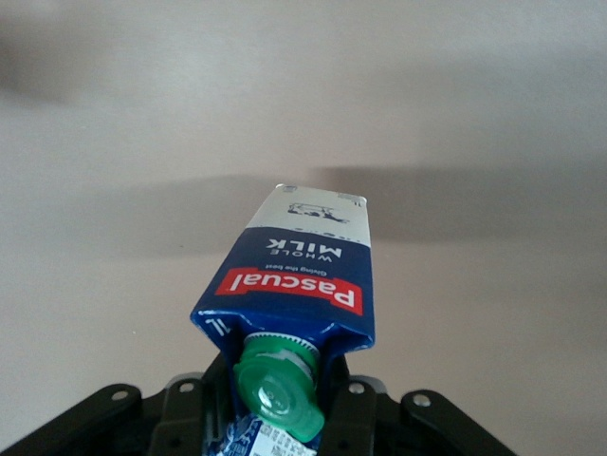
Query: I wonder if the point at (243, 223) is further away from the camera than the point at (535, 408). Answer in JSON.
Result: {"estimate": false}
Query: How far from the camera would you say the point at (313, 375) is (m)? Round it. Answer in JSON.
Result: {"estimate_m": 0.13}
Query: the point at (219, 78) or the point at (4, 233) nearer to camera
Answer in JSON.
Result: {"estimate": "point at (219, 78)"}
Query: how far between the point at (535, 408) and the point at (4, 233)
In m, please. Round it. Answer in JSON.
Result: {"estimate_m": 0.72}
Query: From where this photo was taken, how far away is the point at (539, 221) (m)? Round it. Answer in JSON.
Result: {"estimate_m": 0.39}
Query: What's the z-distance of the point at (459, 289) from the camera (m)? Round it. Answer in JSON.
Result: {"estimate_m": 0.43}
